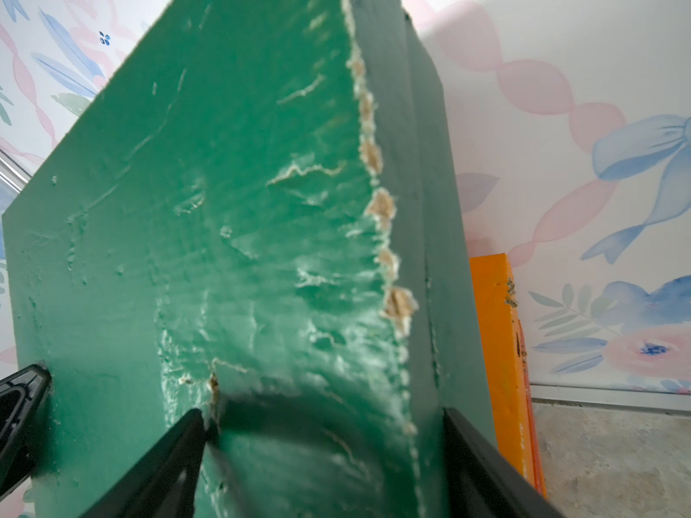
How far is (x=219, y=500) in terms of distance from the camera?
0.10 meters

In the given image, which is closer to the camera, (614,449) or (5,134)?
(614,449)

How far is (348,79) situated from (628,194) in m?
0.37

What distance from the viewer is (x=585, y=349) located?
45.3 cm

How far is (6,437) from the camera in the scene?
178 millimetres

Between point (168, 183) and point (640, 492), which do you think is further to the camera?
point (640, 492)

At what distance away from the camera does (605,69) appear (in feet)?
0.83

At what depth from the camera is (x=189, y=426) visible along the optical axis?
0.08 metres

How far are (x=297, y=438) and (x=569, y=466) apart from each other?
1.793ft

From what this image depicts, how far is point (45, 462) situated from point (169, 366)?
0.20m

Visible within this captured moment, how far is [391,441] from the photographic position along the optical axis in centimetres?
7.4

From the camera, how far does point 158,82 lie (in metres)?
0.10

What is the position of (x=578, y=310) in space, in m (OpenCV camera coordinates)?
(0.312, 0.064, 0.411)

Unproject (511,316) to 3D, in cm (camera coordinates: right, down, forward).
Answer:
(14.6, 4.8, 26.8)

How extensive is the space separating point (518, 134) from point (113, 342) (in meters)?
0.36

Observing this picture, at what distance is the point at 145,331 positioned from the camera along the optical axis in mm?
120

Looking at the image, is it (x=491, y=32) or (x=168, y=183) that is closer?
(x=168, y=183)

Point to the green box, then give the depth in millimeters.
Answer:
(200, 225), 93 millimeters
